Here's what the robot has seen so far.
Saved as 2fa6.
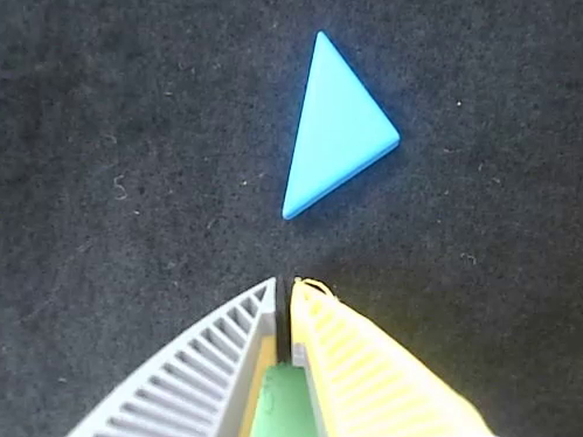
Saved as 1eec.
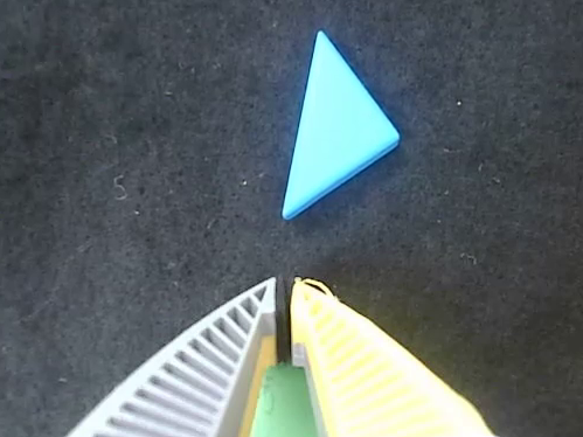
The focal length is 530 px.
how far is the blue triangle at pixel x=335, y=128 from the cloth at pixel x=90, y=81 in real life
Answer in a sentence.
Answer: Measured in 3D, the distance from the cloth at pixel x=90, y=81 to the blue triangle at pixel x=335, y=128 is 6.7 cm.
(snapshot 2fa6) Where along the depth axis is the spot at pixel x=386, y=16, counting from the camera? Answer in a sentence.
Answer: The distance from the camera to the spot at pixel x=386, y=16 is 13.5 cm.
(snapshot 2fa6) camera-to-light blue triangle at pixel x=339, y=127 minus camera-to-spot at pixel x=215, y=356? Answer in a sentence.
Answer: From the viewpoint, the light blue triangle at pixel x=339, y=127 is farther than the spot at pixel x=215, y=356 by approximately 2.3 cm.
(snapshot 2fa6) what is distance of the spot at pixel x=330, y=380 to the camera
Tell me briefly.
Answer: The depth of the spot at pixel x=330, y=380 is 9.8 cm.
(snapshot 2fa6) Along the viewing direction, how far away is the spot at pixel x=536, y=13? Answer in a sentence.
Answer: The spot at pixel x=536, y=13 appears at a camera distance of 13.0 cm.
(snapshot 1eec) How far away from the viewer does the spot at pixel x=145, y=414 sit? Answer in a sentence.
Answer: The z-distance from the camera to the spot at pixel x=145, y=414 is 8.8 cm.
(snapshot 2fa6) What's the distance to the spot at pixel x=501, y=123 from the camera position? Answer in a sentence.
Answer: Along the camera's viewing axis, the spot at pixel x=501, y=123 is 13.0 cm out.
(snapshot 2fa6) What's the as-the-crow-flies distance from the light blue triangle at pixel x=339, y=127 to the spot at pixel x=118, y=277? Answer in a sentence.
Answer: The direct distance between the light blue triangle at pixel x=339, y=127 and the spot at pixel x=118, y=277 works out to 6.8 cm.
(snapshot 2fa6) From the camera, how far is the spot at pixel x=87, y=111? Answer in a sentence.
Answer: Along the camera's viewing axis, the spot at pixel x=87, y=111 is 14.3 cm out.
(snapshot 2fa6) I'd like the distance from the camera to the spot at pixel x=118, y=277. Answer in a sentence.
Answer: The spot at pixel x=118, y=277 lies at roughly 13.9 cm from the camera.
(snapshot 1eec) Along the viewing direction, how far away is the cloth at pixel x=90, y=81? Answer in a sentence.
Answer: Seen from the camera, the cloth at pixel x=90, y=81 lies at a depth of 14.3 cm.
